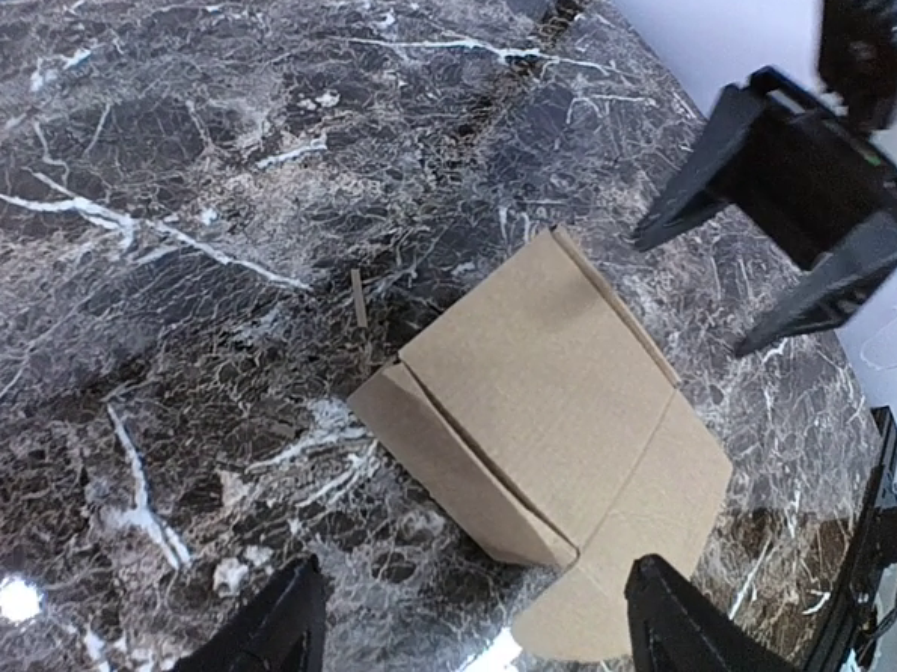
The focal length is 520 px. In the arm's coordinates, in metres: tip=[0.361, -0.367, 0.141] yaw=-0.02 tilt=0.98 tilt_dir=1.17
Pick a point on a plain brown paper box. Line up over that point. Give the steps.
Plain brown paper box: at (537, 412)
Where the gripper would land: (333, 564)
Gap right in the picture ≈ 0.060 m
Gap up in the picture ≈ 0.059 m
Picture right, in the arm's axes = (cos(yaw), sin(yaw)) = (cos(-0.02), sin(-0.02)) = (1.000, -0.020)
Picture up, in the arm's axes = (-sin(yaw), cos(yaw)) = (0.020, 1.000)
Move = gap right × picture right + gap up × picture up = 0.060 × (1.000, -0.020) + 0.059 × (0.020, 1.000) = (0.061, 0.058) m
Goal = tip + move = (0.361, -0.367) + (0.061, 0.058) = (0.422, -0.309) m
Distance to move = √(0.061² + 0.058²) = 0.084 m
Lined up already (within 0.02 m)? 0.084 ≥ 0.02, so no
